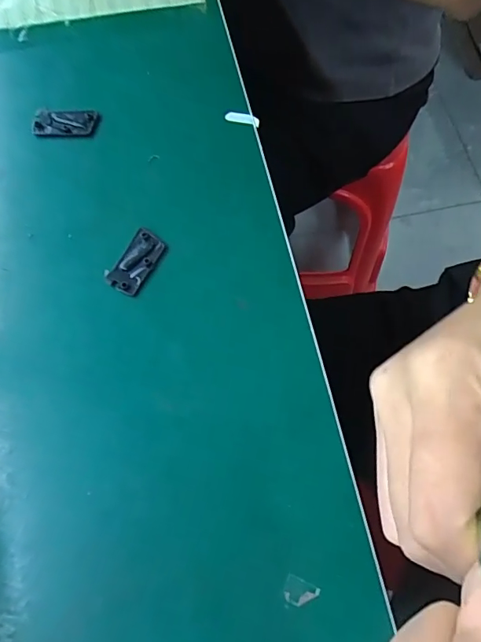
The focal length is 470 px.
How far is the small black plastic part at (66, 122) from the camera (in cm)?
26.1
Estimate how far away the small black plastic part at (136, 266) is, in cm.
23.3
